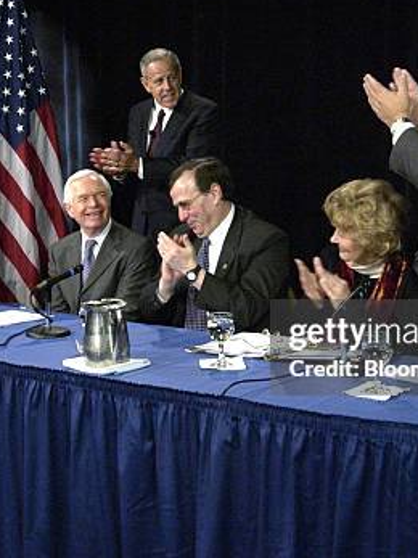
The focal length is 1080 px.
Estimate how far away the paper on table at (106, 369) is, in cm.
275.2
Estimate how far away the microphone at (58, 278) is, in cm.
318.0
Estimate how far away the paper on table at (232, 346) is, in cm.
294.7
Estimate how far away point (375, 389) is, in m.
2.402
